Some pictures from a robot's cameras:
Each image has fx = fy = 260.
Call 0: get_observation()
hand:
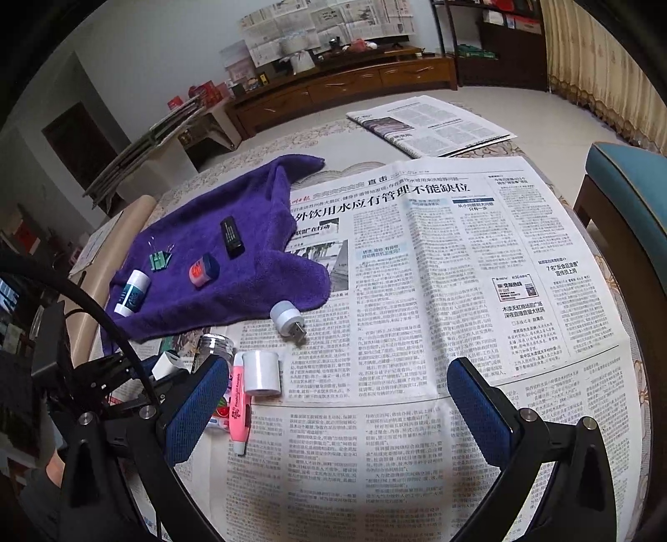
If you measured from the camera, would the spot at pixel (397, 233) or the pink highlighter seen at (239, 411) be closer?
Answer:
the pink highlighter seen at (239, 411)
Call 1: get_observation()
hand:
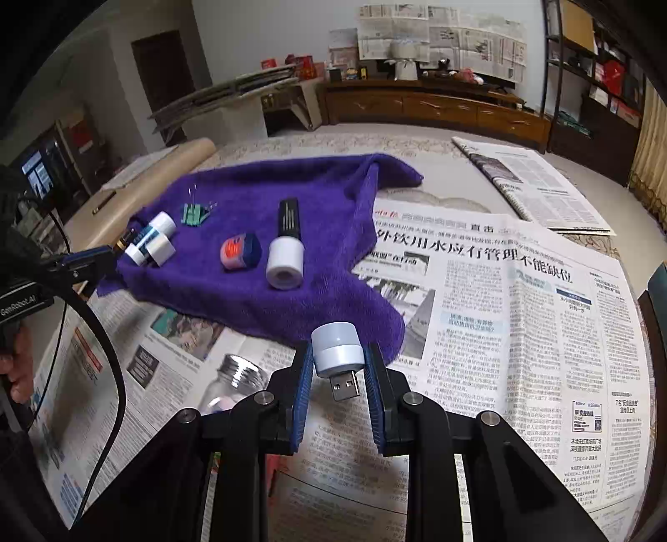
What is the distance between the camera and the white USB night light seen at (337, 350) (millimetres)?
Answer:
~109 millimeters
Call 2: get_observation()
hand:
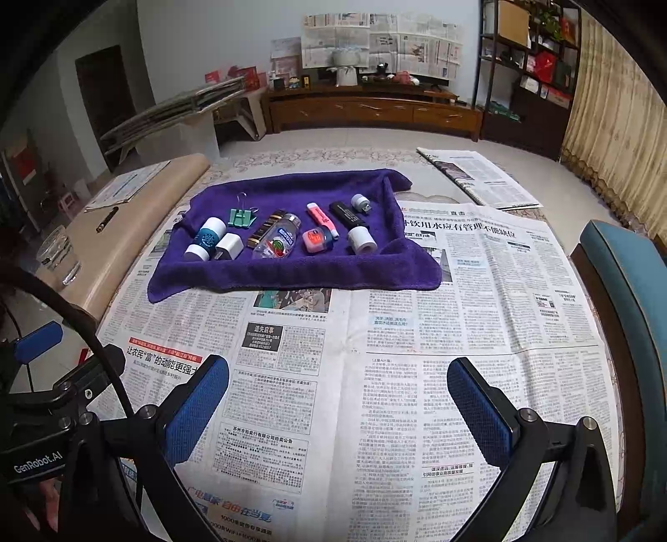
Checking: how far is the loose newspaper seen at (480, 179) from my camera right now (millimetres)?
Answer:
~464 millimeters
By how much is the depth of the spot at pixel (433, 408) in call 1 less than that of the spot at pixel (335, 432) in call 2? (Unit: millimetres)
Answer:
132 millimeters
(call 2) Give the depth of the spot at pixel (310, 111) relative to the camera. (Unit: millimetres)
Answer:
~1732 millimeters
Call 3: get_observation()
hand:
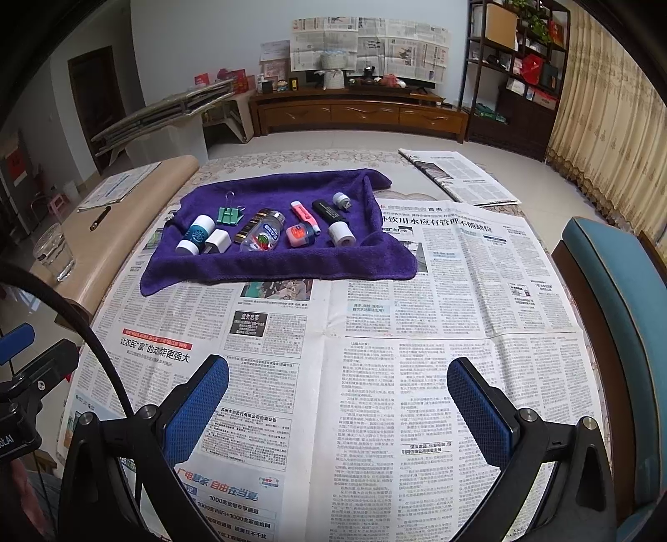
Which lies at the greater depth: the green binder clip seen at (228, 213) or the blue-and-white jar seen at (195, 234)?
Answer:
the green binder clip
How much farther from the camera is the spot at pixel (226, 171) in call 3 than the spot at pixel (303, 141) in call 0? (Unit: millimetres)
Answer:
113 millimeters
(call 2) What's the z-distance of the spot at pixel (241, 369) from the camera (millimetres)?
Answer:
~240 millimeters
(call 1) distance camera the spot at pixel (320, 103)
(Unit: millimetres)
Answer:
~1703 millimeters
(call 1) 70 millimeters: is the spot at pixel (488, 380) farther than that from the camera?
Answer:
yes
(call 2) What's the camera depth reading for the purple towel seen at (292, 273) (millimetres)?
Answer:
~286 millimeters
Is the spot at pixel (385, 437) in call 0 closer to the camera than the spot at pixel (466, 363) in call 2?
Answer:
no
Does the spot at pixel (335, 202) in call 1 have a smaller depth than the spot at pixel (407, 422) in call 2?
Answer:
no
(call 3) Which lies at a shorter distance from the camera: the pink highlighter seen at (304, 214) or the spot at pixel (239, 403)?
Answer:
the spot at pixel (239, 403)
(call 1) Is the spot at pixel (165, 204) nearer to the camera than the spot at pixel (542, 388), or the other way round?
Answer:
the spot at pixel (542, 388)
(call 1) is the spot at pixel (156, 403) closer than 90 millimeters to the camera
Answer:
no
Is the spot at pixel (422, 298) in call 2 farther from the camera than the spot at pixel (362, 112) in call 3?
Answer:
no
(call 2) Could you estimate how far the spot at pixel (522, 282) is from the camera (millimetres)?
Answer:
~288 millimeters
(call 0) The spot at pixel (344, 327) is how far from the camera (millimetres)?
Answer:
~203 millimeters
